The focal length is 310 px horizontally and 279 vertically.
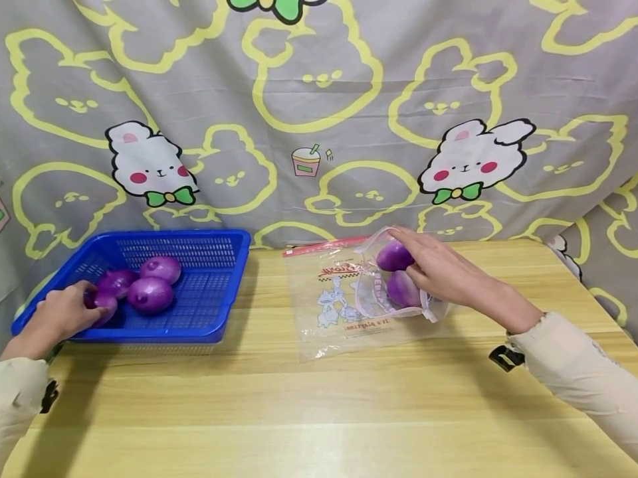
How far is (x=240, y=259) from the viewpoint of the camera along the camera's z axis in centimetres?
57.8

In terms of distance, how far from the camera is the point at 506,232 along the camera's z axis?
717 mm

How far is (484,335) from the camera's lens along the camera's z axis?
53.3 centimetres

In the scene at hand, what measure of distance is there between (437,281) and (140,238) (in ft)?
1.97

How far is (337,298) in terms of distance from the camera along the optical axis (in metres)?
0.62

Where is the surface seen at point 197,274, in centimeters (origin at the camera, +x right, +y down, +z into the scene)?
(-27.0, 8.8, 68.2)

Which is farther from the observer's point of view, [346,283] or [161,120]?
[346,283]

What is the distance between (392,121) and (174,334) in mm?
520

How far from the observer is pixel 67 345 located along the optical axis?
0.56 m

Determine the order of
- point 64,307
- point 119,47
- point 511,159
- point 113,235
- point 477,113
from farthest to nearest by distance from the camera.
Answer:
point 113,235 → point 511,159 → point 477,113 → point 64,307 → point 119,47

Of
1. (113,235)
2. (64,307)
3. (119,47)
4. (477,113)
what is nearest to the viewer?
(119,47)

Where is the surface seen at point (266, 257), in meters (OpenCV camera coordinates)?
(-0.123, 0.048, 0.720)

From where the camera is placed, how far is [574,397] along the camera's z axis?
311 millimetres

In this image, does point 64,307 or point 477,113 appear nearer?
point 64,307

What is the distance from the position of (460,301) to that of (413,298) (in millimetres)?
169

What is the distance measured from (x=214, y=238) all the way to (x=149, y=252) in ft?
0.53

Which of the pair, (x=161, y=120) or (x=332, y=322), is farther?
(x=332, y=322)

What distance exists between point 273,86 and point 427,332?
1.718 ft

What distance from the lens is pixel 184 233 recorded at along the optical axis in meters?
0.65

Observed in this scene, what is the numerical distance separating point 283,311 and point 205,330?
17.1 cm

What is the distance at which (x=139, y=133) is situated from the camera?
0.53 meters

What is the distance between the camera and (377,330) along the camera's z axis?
558mm

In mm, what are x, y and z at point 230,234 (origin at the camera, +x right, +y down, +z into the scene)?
(-185, -9, 646)
